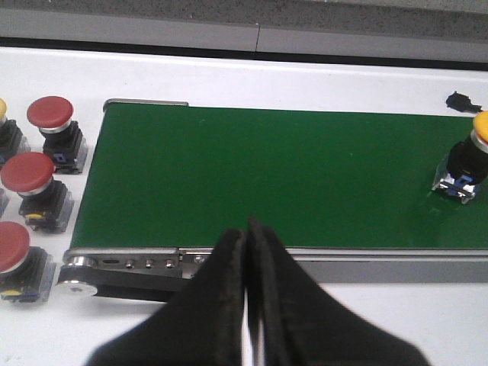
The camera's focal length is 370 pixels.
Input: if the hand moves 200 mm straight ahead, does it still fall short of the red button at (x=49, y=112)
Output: yes
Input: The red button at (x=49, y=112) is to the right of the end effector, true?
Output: no
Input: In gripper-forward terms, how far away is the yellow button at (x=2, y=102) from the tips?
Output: That'd be 9.8 in.
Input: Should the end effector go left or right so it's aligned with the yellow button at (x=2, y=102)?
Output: Easy: left.
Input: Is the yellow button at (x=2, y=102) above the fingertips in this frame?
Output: Yes.
